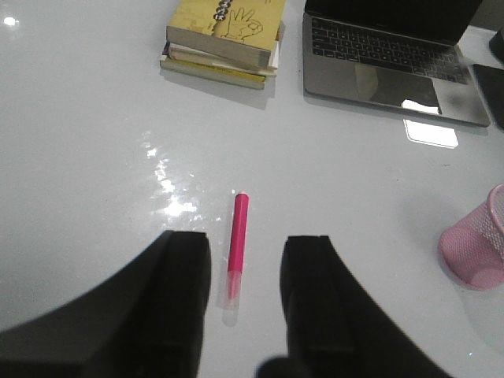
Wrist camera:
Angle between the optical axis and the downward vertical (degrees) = 35
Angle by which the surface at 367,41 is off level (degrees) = 0
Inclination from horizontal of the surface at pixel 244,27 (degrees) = 3
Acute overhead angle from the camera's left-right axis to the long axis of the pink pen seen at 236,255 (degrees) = 87
